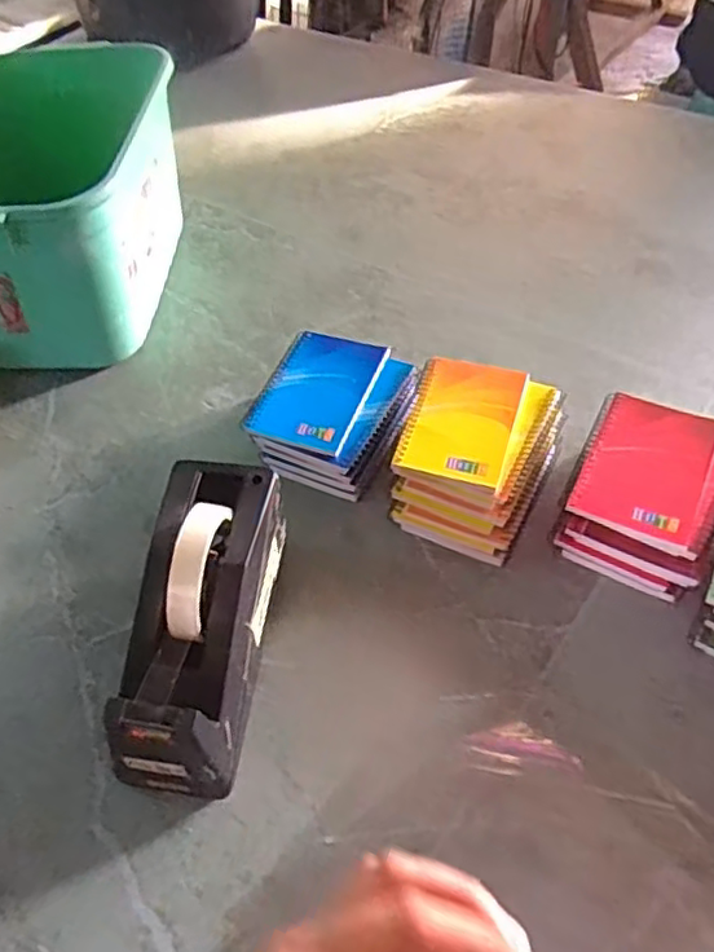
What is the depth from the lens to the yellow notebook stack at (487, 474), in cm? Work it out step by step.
Opposite edges: (509, 368), (441, 547)
True span across the line of sight ≈ 15.3 cm
Span in the image = √((509 − 441)² + (547 − 368)²) = 191 px
Focal length ≈ 750 px
Depth = focal length × true span ÷ span in the image = 750 × 15.3 ÷ 191 = 60.1 cm
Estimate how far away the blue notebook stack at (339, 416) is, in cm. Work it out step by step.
Opposite edges: (366, 342), (291, 479)
True span across the line of sight ≈ 13.5 cm
Span in the image = √((366 − 291)² + (479 − 342)²) = 156 px
Depth = focal length × true span ÷ span in the image = 750 × 13.5 ÷ 156 = 64.9 cm
